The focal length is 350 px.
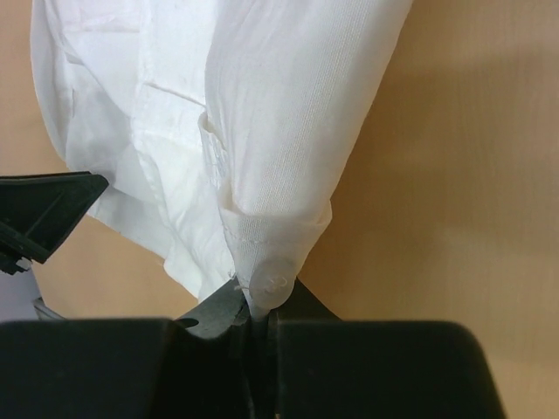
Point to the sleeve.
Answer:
(289, 105)

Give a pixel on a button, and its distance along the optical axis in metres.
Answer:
[272,282], 0.101 metres

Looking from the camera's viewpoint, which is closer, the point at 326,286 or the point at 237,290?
the point at 237,290

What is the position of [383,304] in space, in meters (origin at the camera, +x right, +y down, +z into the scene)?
(0.059, 0.054, 0.201)

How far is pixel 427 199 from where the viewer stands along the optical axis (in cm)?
16.6

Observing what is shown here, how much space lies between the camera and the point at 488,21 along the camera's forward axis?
130 mm

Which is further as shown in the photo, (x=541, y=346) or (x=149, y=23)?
(x=149, y=23)

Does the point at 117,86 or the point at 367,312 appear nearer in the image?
the point at 367,312

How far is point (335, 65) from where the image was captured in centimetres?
11.1

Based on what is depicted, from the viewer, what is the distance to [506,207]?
0.482 feet

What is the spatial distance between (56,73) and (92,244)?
0.209 metres

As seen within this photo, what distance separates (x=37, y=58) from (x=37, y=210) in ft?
0.523

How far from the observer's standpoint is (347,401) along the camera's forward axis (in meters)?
0.029

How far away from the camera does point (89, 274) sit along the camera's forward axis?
1.550 ft

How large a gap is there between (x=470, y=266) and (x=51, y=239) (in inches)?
11.40

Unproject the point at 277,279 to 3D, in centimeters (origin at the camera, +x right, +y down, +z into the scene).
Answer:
(-0.1, 2.0, 10.4)

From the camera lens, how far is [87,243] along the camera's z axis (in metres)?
0.441

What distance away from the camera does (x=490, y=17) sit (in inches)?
5.11

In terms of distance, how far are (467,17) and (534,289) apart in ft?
0.388
